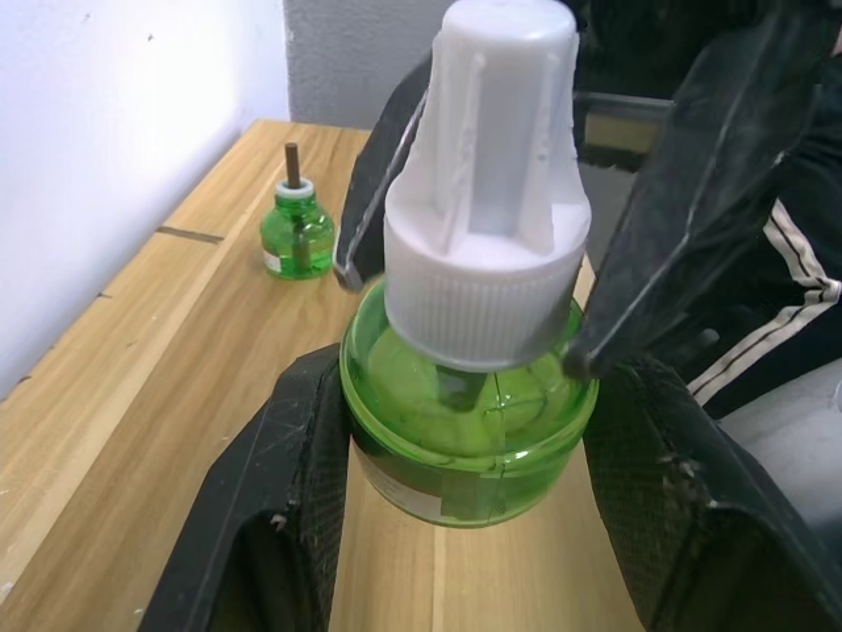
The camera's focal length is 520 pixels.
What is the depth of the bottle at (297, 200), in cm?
29.8
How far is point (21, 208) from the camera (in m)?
0.244
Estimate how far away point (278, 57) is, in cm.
62.4
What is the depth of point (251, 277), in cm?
30.8
